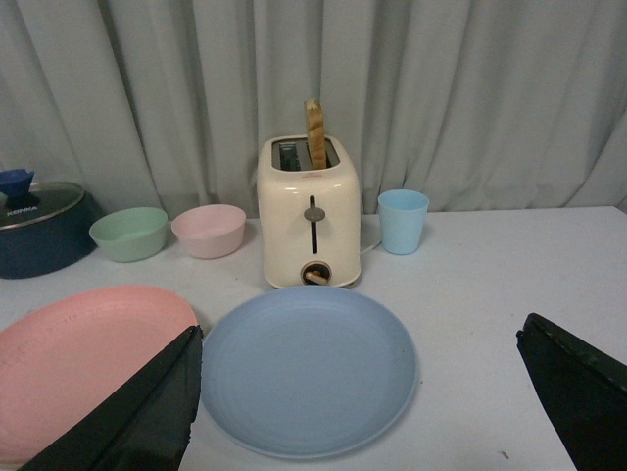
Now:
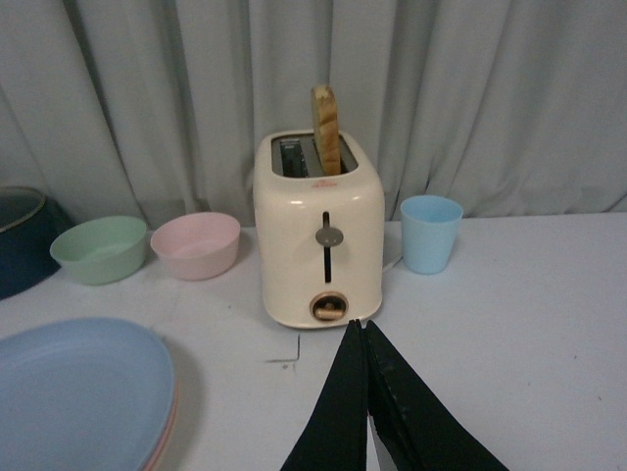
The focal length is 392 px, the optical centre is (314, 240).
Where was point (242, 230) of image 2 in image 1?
[247, 219]
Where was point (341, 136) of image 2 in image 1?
[327, 139]
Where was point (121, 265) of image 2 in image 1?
[147, 246]
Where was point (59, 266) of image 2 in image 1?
[95, 246]
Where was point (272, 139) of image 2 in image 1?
[273, 142]
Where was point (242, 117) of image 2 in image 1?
[248, 124]
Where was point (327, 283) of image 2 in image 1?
[314, 253]
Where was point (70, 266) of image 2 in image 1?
[104, 246]
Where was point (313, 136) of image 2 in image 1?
[306, 140]
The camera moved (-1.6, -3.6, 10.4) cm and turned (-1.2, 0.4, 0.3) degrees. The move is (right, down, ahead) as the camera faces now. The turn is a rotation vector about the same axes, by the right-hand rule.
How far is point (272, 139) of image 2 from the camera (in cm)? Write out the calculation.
In image 1: (273, 142)
Lens distortion: small
With the camera's turn undone = (273, 142) rotated by (1.2, -0.4, -0.3) degrees = (269, 133)
Disparity in y = 133 - 139 = -6 px, too small to triangulate
Estimated depth ≈ 49.8 cm
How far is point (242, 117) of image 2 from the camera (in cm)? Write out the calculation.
In image 1: (248, 124)
Lens distortion: small
With the camera's turn undone = (248, 124) rotated by (1.2, -0.4, -0.3) degrees = (244, 115)
Disparity in x = 244 - 242 = 2 px, too small to triangulate
Estimated depth ≈ 51.1 cm
